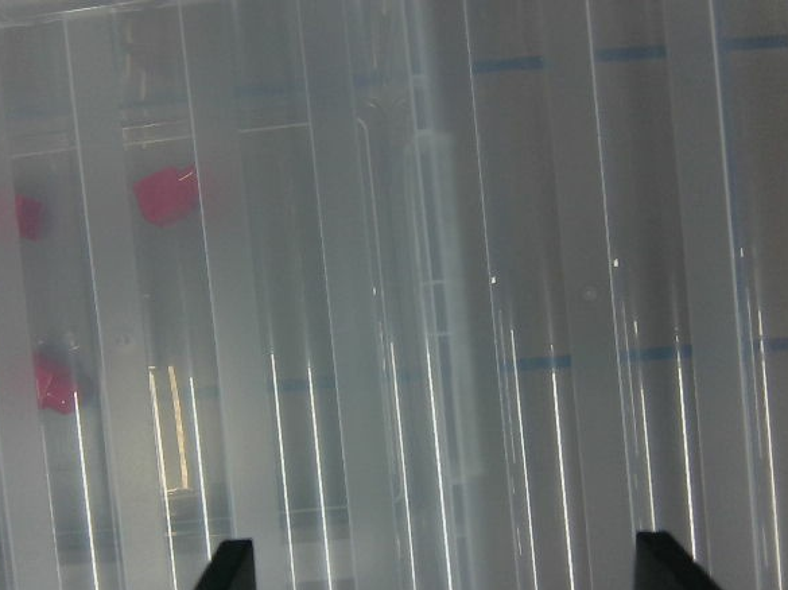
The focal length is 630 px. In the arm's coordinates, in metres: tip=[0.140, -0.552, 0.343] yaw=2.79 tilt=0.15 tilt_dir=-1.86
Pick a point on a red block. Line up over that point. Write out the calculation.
Red block: pixel (169, 194)
Where the gripper would land: (416, 409)
Gap right in the image ~ -0.194 m
Gap up in the image ~ 0.178 m
Image right, in the arm's axes = (cos(yaw), sin(yaw)) = (cos(2.79), sin(2.79)) = (-0.939, 0.344)
Image up, in the arm's axes = (-sin(yaw), cos(yaw)) = (-0.344, -0.939)
Move = gap right * image right + gap up * image up = -0.194 * (-0.939, 0.344) + 0.178 * (-0.344, -0.939) = (0.121, -0.234) m
Goal = tip + move = (0.140, -0.552) + (0.121, -0.234) = (0.261, -0.786) m
Distance to move = sqrt(0.121**2 + (-0.234)**2) = 0.263 m
Lined up before moving (within 0.02 m)? 0.263 >= 0.02, so no
